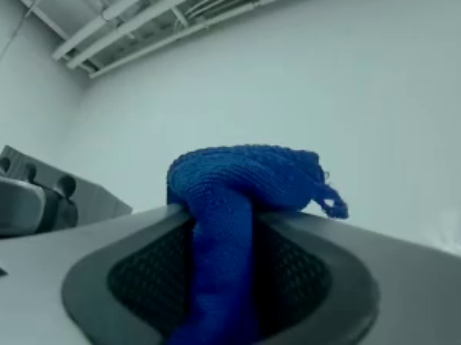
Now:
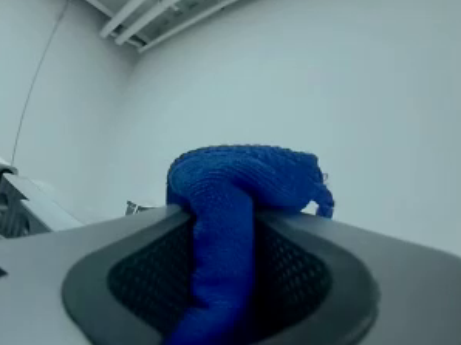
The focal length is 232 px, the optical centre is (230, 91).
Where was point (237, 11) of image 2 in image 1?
[191, 43]
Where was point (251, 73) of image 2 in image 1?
[202, 102]
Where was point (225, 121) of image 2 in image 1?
[175, 149]
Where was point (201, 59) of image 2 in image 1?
[154, 88]
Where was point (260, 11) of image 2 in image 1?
[213, 44]
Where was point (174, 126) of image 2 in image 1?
[123, 153]
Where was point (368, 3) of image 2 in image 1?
[312, 41]
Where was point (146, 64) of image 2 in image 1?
[97, 89]
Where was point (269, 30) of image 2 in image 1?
[221, 62]
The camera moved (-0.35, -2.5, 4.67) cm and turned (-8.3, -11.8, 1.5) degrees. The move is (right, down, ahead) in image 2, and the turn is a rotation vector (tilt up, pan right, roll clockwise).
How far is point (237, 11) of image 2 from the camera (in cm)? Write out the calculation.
Same point in image 1: (191, 43)
Lens distortion: small
Corrected for the turn = (191, 43) rotated by (8.3, 11.8, -1.5) degrees = (237, 8)
Shift in y = 8 - 11 = -3 px, too small to triangulate
Estimated depth ~ 163.0 cm
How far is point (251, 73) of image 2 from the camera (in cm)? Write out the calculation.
Same point in image 1: (202, 102)
Lens distortion: small
Corrected for the turn = (202, 102) rotated by (8.3, 11.8, -1.5) degrees = (250, 68)
Shift in y = 68 - 73 = -5 px, too small to triangulate
Estimated depth ~ 123.3 cm
